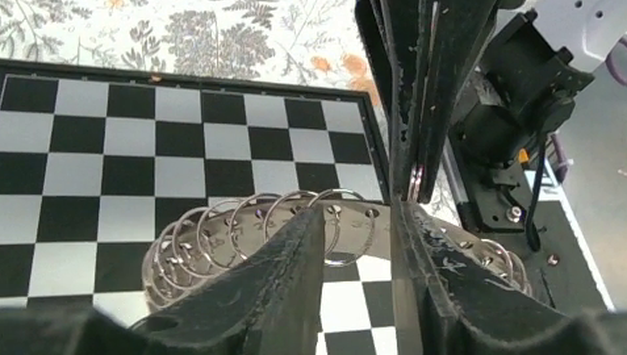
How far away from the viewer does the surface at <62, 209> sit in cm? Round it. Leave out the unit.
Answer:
39
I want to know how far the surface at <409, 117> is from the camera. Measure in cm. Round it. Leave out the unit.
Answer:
16
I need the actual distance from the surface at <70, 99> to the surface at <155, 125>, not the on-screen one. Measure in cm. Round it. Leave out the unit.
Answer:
7
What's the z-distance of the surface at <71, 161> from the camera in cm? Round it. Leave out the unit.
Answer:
41
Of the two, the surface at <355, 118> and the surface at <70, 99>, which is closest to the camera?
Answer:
surface at <70, 99>
